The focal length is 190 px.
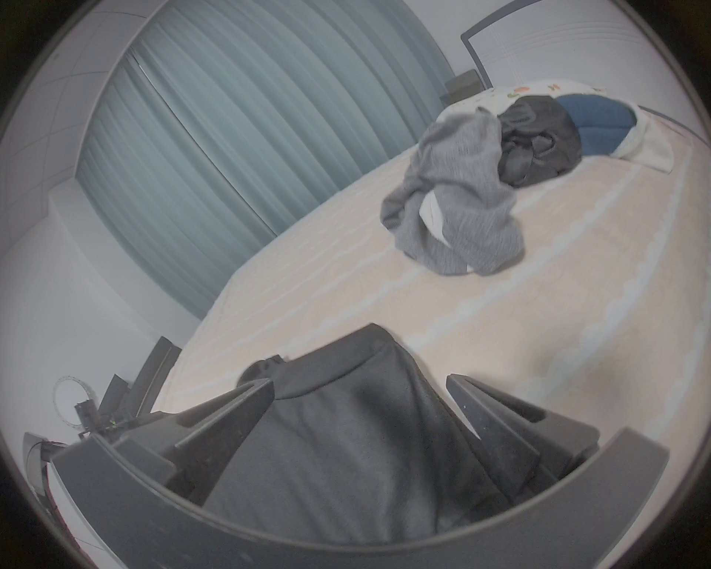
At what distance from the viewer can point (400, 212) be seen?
0.277 m

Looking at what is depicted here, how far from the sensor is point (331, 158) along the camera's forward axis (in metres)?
1.154

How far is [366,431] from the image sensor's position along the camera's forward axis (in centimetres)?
10.8

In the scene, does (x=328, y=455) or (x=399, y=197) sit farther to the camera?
(x=399, y=197)

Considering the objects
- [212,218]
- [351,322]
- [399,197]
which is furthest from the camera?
[212,218]

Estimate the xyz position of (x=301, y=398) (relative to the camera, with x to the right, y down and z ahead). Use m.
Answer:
(-0.047, 0.099, 0.151)

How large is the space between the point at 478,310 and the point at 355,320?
12.2 centimetres

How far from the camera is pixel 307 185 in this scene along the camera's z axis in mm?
1247

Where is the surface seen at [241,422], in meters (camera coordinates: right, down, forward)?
(-0.046, 0.055, 0.060)

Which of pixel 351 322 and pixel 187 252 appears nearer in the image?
pixel 351 322

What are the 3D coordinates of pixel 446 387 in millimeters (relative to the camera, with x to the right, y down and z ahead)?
(51, 57, 93)

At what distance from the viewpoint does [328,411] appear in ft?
0.427

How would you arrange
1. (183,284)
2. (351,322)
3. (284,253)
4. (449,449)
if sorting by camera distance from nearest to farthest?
1. (449,449)
2. (351,322)
3. (284,253)
4. (183,284)

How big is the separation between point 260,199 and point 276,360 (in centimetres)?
143.3

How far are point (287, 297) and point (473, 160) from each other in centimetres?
35.3

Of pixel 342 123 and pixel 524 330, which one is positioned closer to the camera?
pixel 524 330

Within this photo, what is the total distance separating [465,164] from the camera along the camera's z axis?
14.2 cm

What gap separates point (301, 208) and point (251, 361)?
1289 millimetres

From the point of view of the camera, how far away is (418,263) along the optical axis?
0.213 m

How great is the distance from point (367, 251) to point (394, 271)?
0.086 m

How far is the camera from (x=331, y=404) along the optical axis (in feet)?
0.439

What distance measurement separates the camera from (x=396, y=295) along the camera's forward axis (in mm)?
198

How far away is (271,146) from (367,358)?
1481mm
